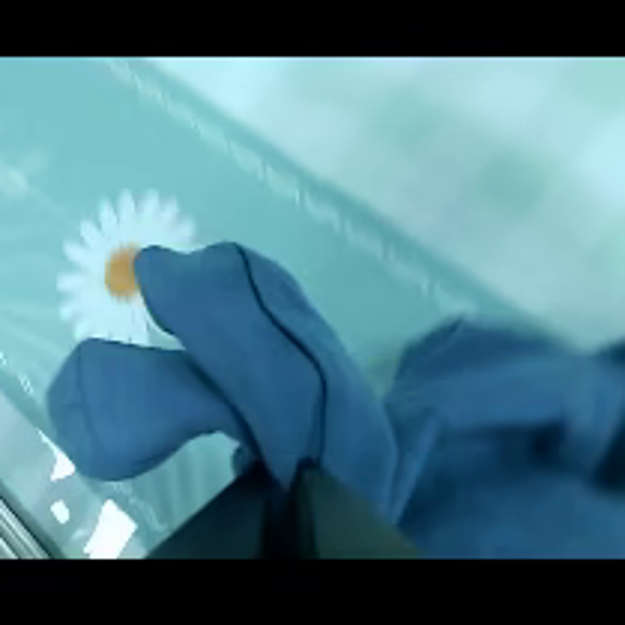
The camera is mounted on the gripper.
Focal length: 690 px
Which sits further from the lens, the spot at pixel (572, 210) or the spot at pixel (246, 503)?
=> the spot at pixel (572, 210)
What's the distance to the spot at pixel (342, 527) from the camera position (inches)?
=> 5.7 inches
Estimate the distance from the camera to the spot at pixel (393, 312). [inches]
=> 16.0 inches
